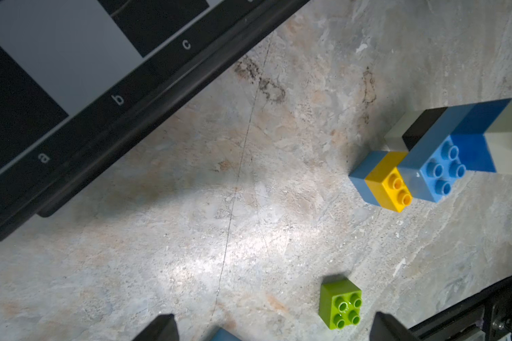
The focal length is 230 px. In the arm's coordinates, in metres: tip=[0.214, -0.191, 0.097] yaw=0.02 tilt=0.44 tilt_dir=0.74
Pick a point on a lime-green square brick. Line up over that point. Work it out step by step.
Lime-green square brick: pixel (341, 300)
Spot straight below the gripper: (234, 243)
Gap right in the picture ≈ 0.087 m
Gap up in the picture ≈ -0.054 m
Picture right, in the arm's axes = (cos(yaw), sin(yaw)) = (cos(0.02), sin(0.02)) = (1.000, 0.020)
Picture up, in the arm's axes = (-sin(yaw), cos(yaw)) = (-0.020, 1.000)
Move = gap right × picture right + gap up × picture up = 0.087 × (1.000, 0.020) + (-0.054) × (-0.020, 1.000) = (0.088, -0.052) m
New position = tip + move = (0.214, -0.191) + (0.088, -0.052) = (0.302, -0.243) m
Length of the move = √(0.088² + (-0.052)²) = 0.102 m
Lined up to begin with (within 0.02 m)? 0.102 ≥ 0.02, so no
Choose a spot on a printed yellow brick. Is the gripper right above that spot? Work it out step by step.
Printed yellow brick: pixel (384, 181)
Spot straight below the gripper: (234, 243)
Gap right in the picture ≈ 0.106 m
Gap up in the picture ≈ 0.045 m
Picture right, in the arm's axes = (cos(yaw), sin(yaw)) = (cos(0.02), sin(0.02)) = (1.000, 0.020)
Picture up, in the arm's axes = (-sin(yaw), cos(yaw)) = (-0.020, 1.000)
Move = gap right × picture right + gap up × picture up = 0.106 × (1.000, 0.020) + 0.045 × (-0.020, 1.000) = (0.105, 0.047) m
New position = tip + move = (0.214, -0.191) + (0.105, 0.047) = (0.319, -0.144) m
Length of the move = √(0.105² + 0.047²) = 0.115 m
Lined up (within 0.02 m)? 0.115 ≥ 0.02, so no
